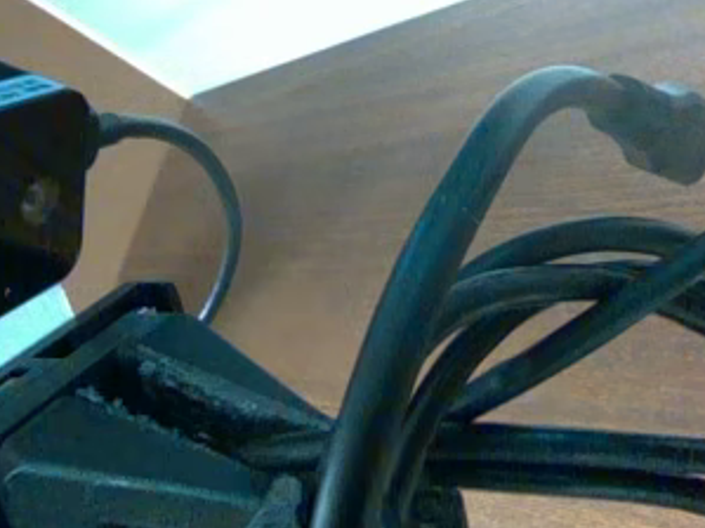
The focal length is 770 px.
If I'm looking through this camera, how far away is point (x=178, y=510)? 13.0 cm
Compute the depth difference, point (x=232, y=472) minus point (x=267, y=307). -62.5 cm
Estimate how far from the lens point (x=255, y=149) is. 90.9 cm
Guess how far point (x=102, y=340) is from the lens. 16.2 cm
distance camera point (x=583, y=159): 55.4 cm
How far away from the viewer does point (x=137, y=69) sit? 105.5 cm
